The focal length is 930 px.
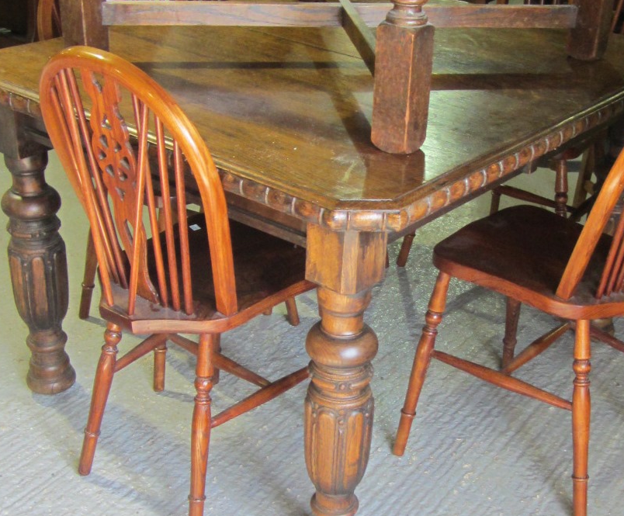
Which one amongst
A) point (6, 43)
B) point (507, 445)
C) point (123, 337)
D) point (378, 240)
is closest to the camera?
point (378, 240)

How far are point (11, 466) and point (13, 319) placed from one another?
61 cm

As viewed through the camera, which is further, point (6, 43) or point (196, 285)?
point (6, 43)

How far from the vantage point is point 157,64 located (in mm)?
1905

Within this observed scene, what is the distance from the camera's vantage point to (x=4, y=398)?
2184mm

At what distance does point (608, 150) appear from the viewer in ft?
7.18

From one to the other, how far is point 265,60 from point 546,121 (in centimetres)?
62

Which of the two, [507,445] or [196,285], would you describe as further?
[507,445]

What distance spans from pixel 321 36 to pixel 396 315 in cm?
81

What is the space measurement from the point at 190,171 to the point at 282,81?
0.34 meters

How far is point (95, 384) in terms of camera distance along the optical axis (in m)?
1.86

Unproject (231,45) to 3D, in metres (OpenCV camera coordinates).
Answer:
(-0.18, -0.47, 2.06)

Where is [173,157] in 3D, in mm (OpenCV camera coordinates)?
(-215, -156, 1457)

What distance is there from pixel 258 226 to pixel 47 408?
89cm

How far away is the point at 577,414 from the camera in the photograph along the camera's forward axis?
1814mm

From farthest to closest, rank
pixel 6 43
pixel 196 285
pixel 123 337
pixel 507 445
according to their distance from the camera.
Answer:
1. pixel 6 43
2. pixel 123 337
3. pixel 507 445
4. pixel 196 285

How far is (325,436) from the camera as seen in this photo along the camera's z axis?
159 centimetres

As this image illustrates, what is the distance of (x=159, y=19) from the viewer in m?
1.85

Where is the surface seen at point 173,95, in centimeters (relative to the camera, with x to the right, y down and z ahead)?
(-26, -30, 173)

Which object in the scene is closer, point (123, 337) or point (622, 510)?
point (622, 510)

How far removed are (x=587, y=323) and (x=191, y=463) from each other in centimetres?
80

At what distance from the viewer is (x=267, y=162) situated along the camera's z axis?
1.47 metres

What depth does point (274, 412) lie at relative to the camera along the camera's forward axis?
2165 millimetres
